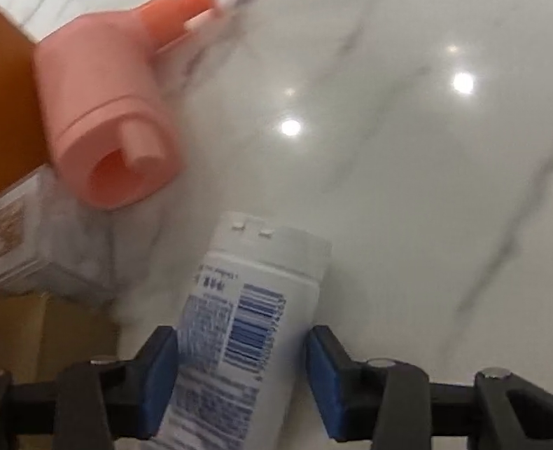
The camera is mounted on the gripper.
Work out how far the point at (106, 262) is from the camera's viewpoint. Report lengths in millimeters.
220 millimeters
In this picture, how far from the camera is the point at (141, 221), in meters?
0.23 meters
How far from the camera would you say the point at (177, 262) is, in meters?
0.21 meters
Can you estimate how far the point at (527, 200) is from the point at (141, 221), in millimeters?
163 millimeters
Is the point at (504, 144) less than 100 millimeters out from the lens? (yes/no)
no
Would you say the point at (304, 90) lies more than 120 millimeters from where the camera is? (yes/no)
yes
